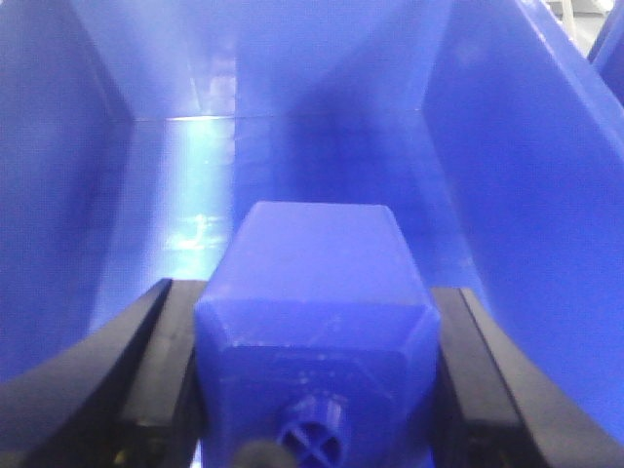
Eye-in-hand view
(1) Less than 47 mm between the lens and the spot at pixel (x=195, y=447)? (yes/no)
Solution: No
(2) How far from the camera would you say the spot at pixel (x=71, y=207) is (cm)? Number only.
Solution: 36.1
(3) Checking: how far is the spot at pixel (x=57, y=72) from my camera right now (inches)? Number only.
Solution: 13.8
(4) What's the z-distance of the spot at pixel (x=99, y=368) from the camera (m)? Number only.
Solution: 0.078
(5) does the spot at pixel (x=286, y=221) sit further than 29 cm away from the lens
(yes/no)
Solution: No
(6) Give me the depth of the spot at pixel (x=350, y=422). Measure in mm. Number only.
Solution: 84
